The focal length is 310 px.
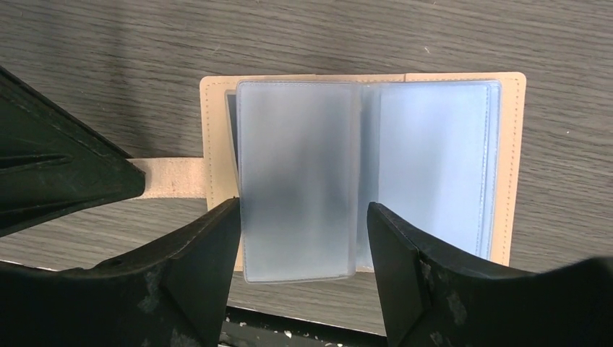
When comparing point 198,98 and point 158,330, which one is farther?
point 198,98

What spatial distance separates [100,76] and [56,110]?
0.176ft

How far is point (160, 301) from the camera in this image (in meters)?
0.071

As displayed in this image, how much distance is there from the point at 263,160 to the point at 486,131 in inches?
4.26

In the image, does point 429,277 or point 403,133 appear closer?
point 429,277

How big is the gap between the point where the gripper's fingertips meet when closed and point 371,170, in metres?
0.039

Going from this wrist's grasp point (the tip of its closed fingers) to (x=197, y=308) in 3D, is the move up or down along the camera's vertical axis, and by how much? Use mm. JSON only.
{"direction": "down", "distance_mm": 23}

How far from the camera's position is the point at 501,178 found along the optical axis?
0.161m

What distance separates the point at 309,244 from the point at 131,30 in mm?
140

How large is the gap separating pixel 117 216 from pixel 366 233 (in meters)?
0.138

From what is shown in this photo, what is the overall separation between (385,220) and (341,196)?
0.112 ft

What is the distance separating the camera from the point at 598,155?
157mm

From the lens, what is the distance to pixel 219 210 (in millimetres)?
128

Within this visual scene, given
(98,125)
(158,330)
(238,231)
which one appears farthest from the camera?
(98,125)

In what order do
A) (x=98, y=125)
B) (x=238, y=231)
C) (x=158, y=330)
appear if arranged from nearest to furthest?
(x=158, y=330), (x=238, y=231), (x=98, y=125)

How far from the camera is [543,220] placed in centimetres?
16.4

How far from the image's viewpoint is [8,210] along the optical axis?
11.3cm

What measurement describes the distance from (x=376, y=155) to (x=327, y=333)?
10.9 centimetres

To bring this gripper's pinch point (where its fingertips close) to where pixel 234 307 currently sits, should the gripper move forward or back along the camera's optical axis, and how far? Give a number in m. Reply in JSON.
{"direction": "forward", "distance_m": 0.033}

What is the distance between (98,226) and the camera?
176 mm

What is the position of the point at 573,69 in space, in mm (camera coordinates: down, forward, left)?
(-51, 151, -129)

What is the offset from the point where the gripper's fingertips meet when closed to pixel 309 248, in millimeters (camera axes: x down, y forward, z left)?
(19, 1, -3)

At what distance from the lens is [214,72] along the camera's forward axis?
0.158 metres

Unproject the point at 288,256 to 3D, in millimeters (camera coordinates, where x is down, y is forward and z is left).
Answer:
(39, 150, 10)

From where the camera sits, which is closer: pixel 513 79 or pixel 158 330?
pixel 158 330

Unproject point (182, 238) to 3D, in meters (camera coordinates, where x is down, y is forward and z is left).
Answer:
(0.020, 0.096, 0.039)

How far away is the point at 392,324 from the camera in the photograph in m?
0.107
